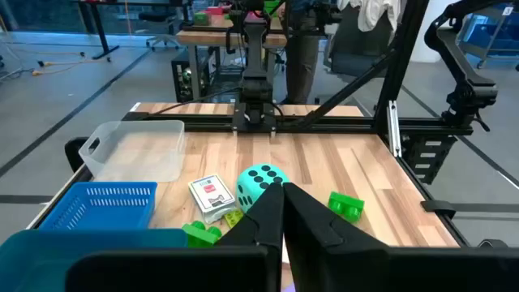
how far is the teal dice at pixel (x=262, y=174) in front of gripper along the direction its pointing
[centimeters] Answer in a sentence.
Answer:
Counting only the direction the gripper points, the teal dice at pixel (x=262, y=174) is ahead of the jaw tips by 34 cm.
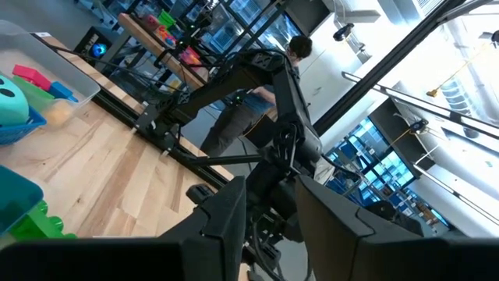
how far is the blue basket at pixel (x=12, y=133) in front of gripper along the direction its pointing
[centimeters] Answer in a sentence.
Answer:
Counting only the direction the gripper points, the blue basket at pixel (x=12, y=133) is ahead of the jaw tips by 24 cm.
